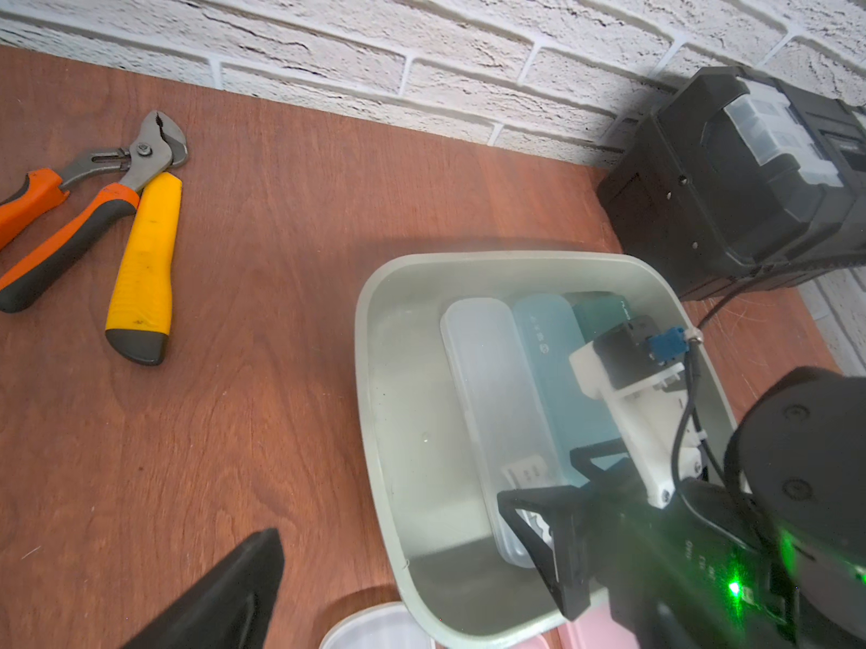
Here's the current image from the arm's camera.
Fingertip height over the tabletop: 20 cm
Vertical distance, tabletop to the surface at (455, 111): 2 cm
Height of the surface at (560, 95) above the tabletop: 7 cm
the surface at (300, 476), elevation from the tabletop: 0 cm
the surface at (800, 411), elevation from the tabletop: 22 cm
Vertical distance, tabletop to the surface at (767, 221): 15 cm
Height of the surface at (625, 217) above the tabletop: 3 cm
